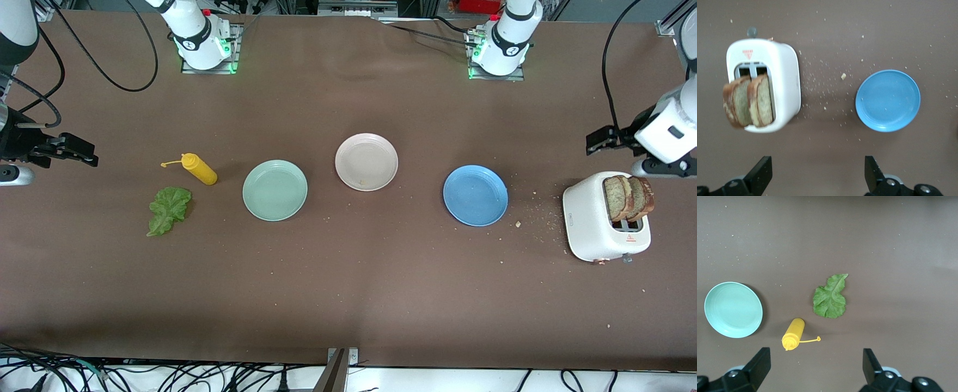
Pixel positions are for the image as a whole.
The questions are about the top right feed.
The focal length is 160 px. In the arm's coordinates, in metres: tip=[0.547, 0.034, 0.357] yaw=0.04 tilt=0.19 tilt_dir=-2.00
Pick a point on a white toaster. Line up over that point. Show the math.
White toaster: pixel (784, 87)
Going straight down, the gripper lands at: (834, 90)
Error right in the picture ≈ -0.113 m
Error up in the picture ≈ 0.037 m
Picture right, in the arm's axes = (cos(yaw), sin(yaw)) = (cos(0.04), sin(0.04)) = (0.999, 0.040)
Picture up, in the arm's axes = (-sin(yaw), cos(yaw)) = (-0.040, 0.999)
Move = error right × picture right + error up × picture up = -0.113 × (0.999, 0.040) + 0.037 × (-0.040, 0.999) = (-0.114, 0.032) m
Goal = tip + move = (0.547, 0.034) + (-0.114, 0.032) = (0.433, 0.066) m
Length of the move = √((-0.114)² + 0.032²) = 0.118 m
Already lined up (within 0.02 m)? 0.118 ≥ 0.02, so no
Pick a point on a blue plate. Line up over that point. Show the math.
Blue plate: pixel (888, 100)
Going straight down, the gripper lands at: (834, 90)
Error right in the picture ≈ 0.171 m
Error up in the picture ≈ -0.034 m
Picture right, in the arm's axes = (cos(yaw), sin(yaw)) = (cos(0.04), sin(0.04)) = (0.999, 0.040)
Picture up, in the arm's axes = (-sin(yaw), cos(yaw)) = (-0.040, 0.999)
Move = error right × picture right + error up × picture up = 0.171 × (0.999, 0.040) + (-0.034) × (-0.040, 0.999) = (0.172, -0.027) m
Goal = tip + move = (0.547, 0.034) + (0.172, -0.027) = (0.719, 0.007) m
Length of the move = √(0.172² + (-0.027)²) = 0.174 m
Already lined up (within 0.02 m)? 0.174 ≥ 0.02, so no
